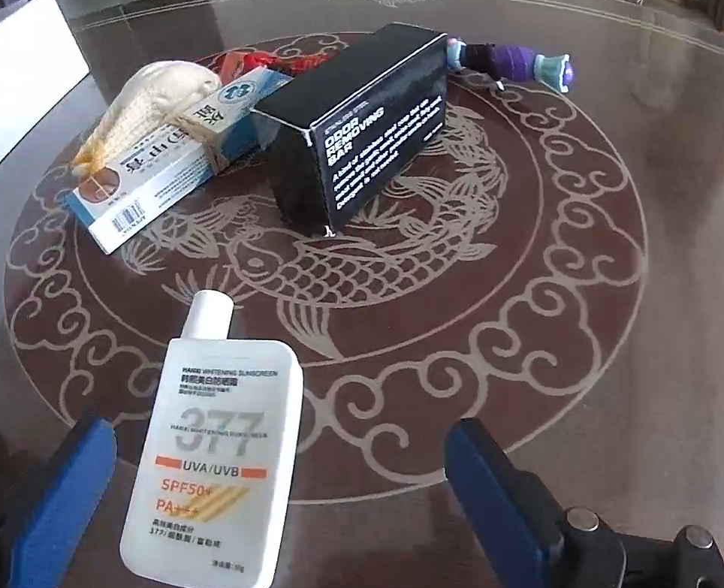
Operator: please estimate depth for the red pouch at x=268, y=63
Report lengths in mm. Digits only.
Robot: 254
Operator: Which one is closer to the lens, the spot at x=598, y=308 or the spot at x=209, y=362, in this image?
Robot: spot at x=209, y=362
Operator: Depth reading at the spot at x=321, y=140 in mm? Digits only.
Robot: 154
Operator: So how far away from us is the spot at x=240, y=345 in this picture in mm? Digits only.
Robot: 147
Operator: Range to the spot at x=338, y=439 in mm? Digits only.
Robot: 146
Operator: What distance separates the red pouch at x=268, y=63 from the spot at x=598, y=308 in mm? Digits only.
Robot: 226
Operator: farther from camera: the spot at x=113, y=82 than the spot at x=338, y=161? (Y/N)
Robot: Y
